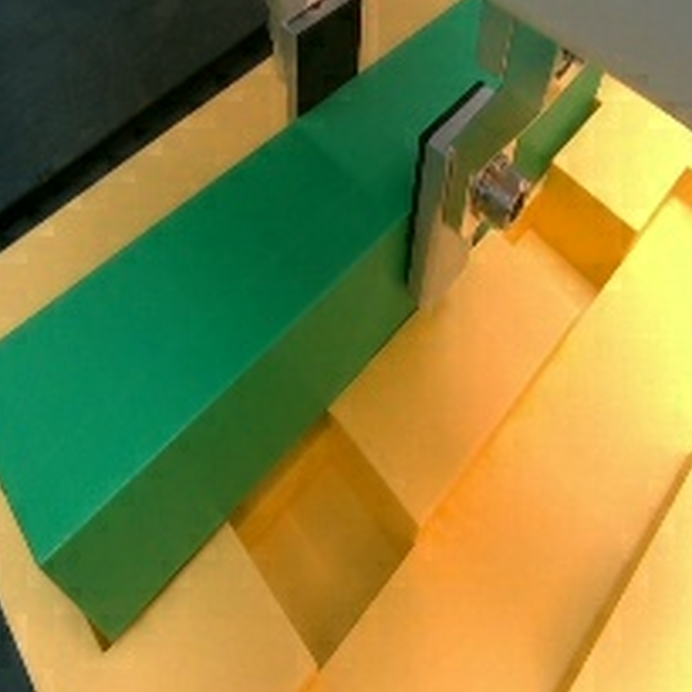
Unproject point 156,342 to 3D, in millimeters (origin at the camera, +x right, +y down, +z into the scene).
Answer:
(-36, -1, 101)

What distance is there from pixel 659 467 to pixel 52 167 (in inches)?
10.04

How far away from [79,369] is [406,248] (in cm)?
7.4

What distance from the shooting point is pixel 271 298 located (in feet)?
0.353

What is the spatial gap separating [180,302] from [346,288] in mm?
34

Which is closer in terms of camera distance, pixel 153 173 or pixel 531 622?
pixel 531 622

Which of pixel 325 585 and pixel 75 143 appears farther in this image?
pixel 75 143

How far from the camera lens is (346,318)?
121mm

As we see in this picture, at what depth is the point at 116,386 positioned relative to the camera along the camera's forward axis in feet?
0.316

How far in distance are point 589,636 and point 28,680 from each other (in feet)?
0.516

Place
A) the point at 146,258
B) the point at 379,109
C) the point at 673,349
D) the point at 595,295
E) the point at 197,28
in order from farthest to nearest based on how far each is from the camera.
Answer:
1. the point at 197,28
2. the point at 595,295
3. the point at 673,349
4. the point at 379,109
5. the point at 146,258

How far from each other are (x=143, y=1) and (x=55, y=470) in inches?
8.72

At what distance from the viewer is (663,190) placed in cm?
17.3

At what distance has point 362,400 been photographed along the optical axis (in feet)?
0.461

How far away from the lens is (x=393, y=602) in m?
0.129

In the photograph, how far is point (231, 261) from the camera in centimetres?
11.1

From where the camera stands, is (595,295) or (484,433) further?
(595,295)

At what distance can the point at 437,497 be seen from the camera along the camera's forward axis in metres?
0.131

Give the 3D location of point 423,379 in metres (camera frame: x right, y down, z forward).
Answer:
(0.021, 0.007, 0.143)

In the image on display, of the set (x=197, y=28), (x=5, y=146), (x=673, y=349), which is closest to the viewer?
(x=673, y=349)

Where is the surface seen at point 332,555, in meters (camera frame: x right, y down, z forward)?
(-0.004, 0.043, 0.145)

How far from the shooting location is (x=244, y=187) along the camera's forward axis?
4.77 inches

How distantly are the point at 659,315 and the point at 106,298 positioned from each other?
15.7 centimetres
